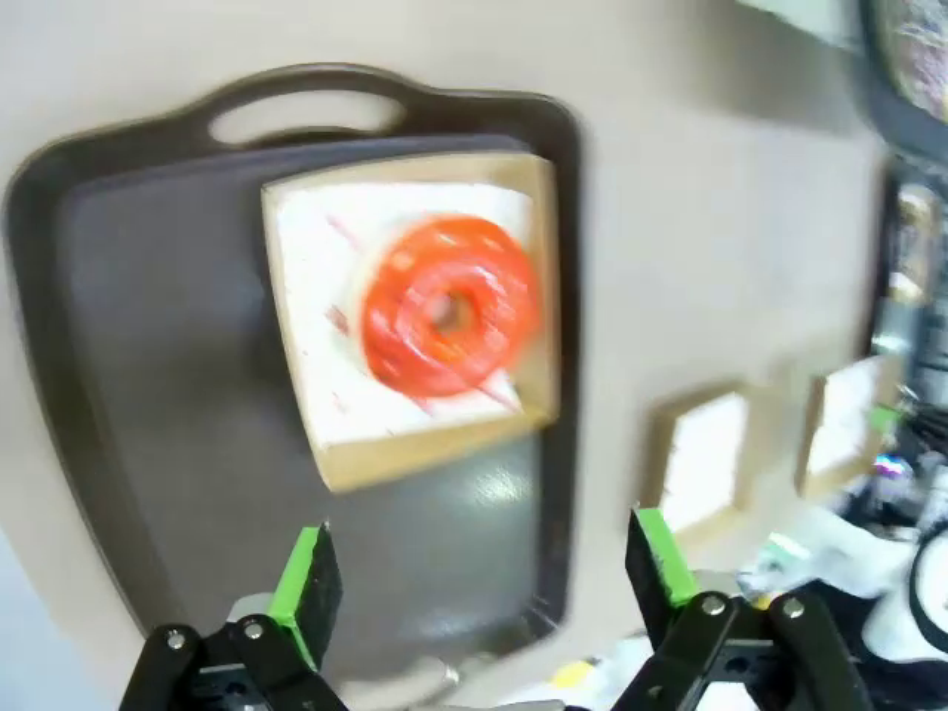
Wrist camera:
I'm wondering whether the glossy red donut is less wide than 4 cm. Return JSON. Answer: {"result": false}
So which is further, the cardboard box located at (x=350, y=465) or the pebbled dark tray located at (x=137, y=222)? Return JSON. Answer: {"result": "cardboard box"}
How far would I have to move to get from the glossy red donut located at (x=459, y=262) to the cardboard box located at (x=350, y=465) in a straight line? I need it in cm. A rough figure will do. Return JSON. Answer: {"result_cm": 11}
